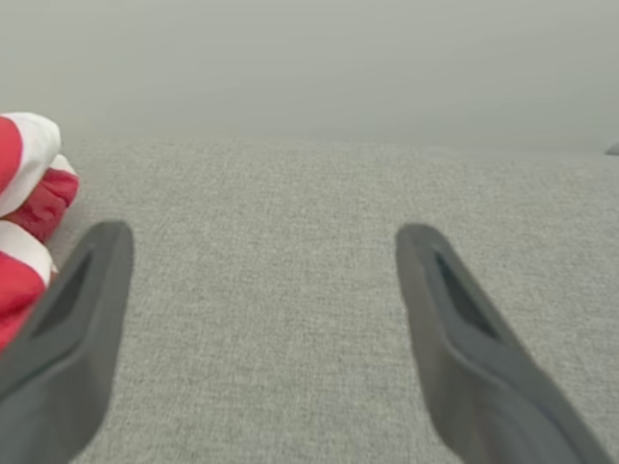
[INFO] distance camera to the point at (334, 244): 32 centimetres
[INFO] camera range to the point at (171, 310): 28 centimetres
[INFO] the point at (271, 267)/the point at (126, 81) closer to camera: The point at (271, 267)
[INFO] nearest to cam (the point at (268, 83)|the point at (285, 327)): The point at (285, 327)
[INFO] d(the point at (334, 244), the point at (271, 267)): 3 centimetres
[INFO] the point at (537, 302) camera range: 28 centimetres
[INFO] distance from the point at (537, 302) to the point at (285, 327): 10 centimetres
